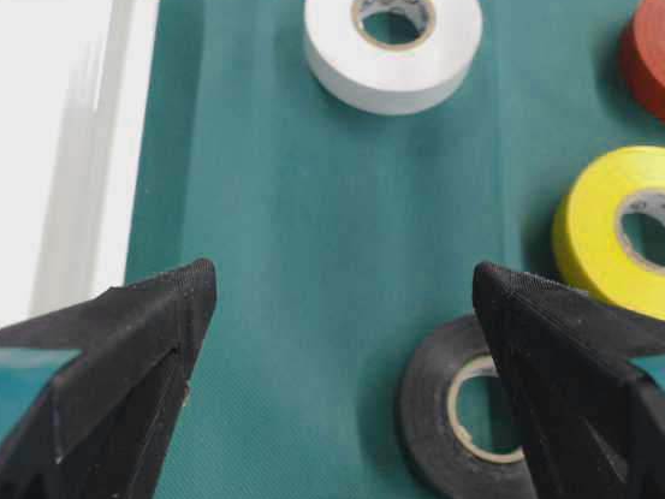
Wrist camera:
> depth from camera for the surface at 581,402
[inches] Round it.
Maybe 4 inches.
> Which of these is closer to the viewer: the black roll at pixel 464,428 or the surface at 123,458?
That's the surface at 123,458.
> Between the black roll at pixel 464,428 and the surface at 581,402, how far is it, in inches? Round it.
Somewhere around 7 inches.
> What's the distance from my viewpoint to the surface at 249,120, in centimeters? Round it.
It's roughly 32 centimeters from the lens.
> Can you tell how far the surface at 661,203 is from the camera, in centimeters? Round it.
Roughly 31 centimeters from the viewpoint.
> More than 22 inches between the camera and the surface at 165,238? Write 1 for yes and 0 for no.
0
